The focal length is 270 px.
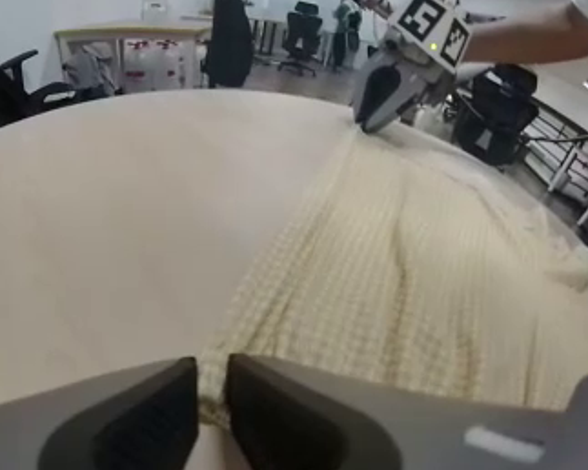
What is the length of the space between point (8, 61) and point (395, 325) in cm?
178.4

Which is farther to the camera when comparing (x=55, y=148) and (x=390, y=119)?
(x=390, y=119)

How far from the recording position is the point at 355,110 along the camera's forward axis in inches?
15.18

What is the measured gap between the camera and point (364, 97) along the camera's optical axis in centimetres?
37.8

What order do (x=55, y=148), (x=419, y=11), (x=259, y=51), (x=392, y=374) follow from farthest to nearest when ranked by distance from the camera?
(x=259, y=51), (x=419, y=11), (x=55, y=148), (x=392, y=374)

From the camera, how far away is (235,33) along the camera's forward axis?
126.7 centimetres

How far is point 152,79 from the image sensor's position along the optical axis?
221.3cm

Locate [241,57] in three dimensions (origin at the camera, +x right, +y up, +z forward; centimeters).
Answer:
(-24.4, 100.6, 136.7)

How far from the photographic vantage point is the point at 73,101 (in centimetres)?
85.2

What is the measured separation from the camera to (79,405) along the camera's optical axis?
0.168 ft

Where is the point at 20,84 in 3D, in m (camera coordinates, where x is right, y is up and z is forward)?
(-1.359, 0.818, 0.837)

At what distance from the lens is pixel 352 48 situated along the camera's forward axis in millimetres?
4698

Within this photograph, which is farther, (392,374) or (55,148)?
(55,148)

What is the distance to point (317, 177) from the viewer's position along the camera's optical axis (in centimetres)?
25.8

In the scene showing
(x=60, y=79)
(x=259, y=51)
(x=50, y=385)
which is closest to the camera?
(x=50, y=385)

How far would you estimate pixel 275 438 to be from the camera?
7.9cm

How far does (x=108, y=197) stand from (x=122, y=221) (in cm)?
3.1

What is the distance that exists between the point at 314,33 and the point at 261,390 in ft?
15.349

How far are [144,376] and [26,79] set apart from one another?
1906mm

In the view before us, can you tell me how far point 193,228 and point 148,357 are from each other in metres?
0.089

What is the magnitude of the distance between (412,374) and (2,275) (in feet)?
0.761

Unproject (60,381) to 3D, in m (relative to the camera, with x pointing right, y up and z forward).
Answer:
(-0.095, -0.067, 0.081)

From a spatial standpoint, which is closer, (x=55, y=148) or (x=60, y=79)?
(x=55, y=148)
